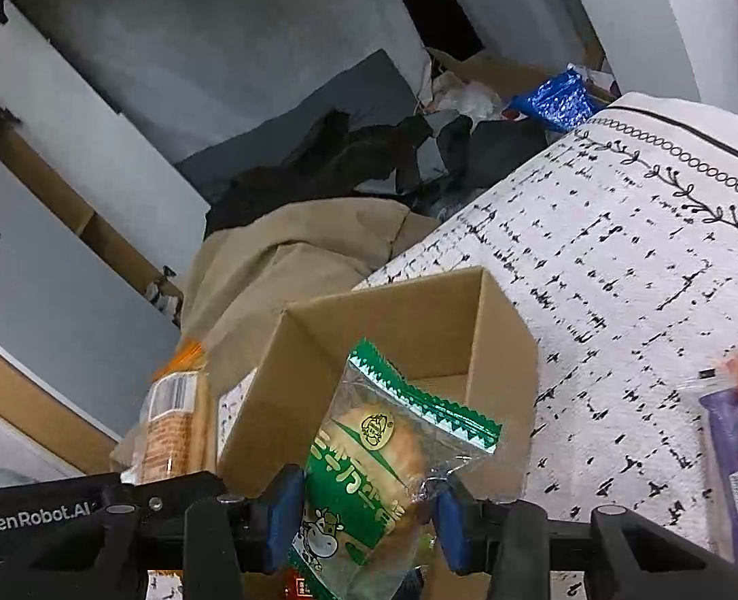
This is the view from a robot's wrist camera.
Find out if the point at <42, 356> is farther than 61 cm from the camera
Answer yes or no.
Yes
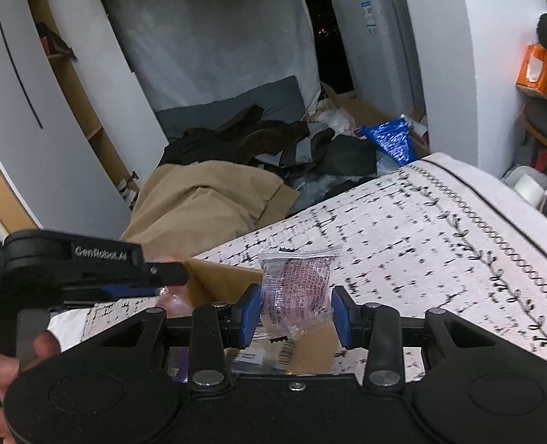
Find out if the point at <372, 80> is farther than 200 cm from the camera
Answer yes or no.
No
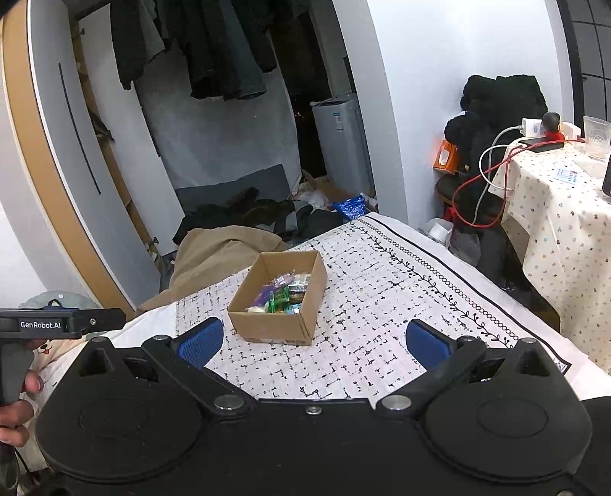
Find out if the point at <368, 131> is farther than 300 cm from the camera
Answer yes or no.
No
